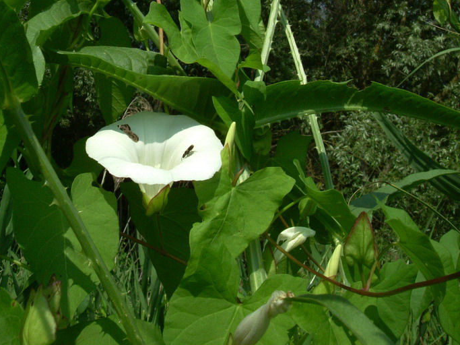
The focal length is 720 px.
Report the point-to-point distance between the twining stem near [153, 248] and the thick green stalk near [312, 116].
a. 4 inches b. 6 inches
=> a
the depth at the point at [63, 239]?
a. 26 inches b. 122 inches c. 12 inches d. 56 inches
=> c
Please report the distance between the lens and the large green leaf near [150, 78].
a. 88 inches b. 12 inches c. 23 inches d. 45 inches
=> b
For this photo, is the thick green stalk near [312, 116] or the flower bud near [330, 273] closer to the camera?
a. the flower bud b. the thick green stalk
=> a
Give the depth of the point at [415, 108] relative to the camera.
a. 12 inches b. 19 inches c. 8 inches
=> a
Tell me if the twining stem near [153, 248] is beyond 7 inches from the camera.
a. Yes b. No
=> a
